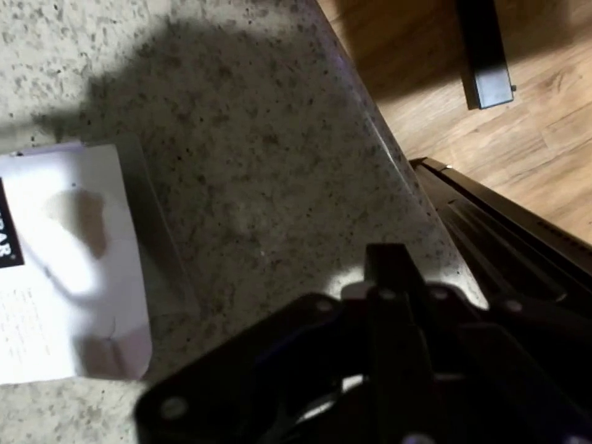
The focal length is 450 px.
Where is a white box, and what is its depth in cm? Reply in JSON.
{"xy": [28, 321], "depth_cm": 24.4}
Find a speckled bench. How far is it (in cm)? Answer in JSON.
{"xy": [250, 203], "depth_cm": 27.6}
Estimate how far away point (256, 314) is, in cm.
29.2
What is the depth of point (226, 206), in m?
0.28
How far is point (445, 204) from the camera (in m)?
0.61
